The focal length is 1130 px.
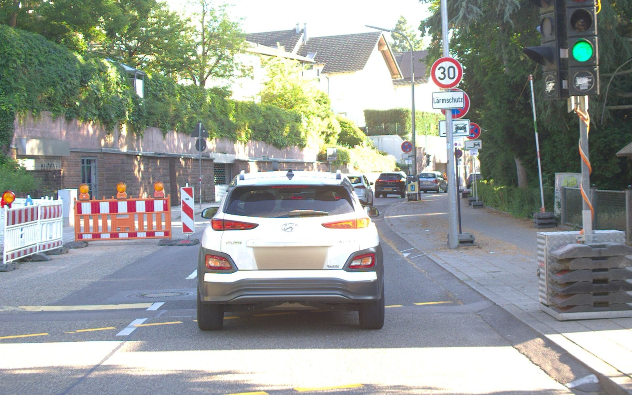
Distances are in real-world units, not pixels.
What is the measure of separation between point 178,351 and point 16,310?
13.6 feet

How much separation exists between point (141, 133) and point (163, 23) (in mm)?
9983

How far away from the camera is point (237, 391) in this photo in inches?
320

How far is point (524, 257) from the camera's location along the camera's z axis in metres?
18.3

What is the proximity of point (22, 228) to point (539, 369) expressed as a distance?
16850mm

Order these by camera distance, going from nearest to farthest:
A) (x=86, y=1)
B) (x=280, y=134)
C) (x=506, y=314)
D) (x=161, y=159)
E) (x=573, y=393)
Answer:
1. (x=573, y=393)
2. (x=506, y=314)
3. (x=86, y=1)
4. (x=161, y=159)
5. (x=280, y=134)

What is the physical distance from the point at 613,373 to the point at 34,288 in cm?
1012

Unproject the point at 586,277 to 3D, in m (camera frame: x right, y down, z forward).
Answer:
(2.56, 0.78, 10.57)

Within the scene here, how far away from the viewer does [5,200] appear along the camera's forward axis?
23.9 meters

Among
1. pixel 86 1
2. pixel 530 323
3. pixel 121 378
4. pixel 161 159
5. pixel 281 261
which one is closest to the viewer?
pixel 121 378

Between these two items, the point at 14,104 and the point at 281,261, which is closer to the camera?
the point at 281,261

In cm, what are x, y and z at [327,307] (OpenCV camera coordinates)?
(12, 101, 1005)

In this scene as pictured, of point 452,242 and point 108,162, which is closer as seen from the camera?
point 452,242

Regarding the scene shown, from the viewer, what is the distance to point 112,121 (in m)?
43.2

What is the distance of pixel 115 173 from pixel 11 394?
116 feet

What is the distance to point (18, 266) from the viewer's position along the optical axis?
756 inches

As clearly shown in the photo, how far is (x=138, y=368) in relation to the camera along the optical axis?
9.10 metres

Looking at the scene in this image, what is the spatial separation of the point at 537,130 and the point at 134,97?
21083 mm

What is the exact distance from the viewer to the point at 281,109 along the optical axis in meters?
76.1

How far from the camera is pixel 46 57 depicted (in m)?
38.0

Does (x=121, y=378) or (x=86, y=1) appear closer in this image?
(x=121, y=378)

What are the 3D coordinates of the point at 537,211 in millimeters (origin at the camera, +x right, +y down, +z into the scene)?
(5707, 454, 28813)

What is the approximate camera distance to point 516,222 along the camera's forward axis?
28.6 meters
